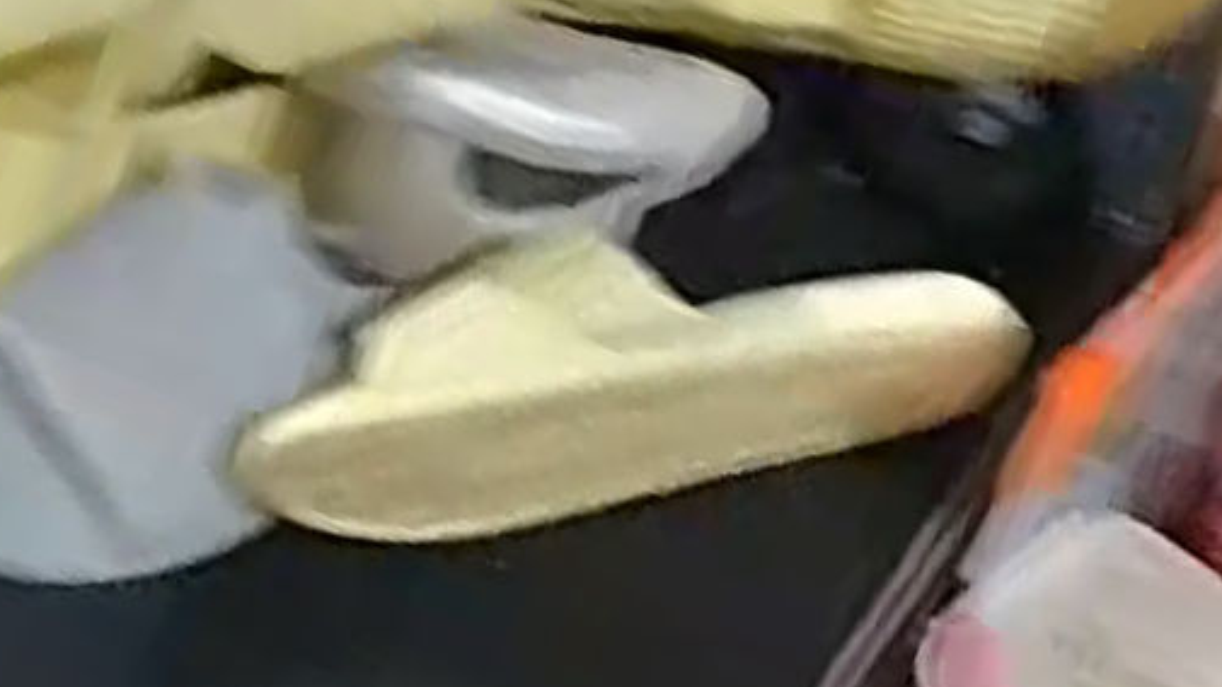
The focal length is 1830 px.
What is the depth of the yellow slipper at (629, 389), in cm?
60.7
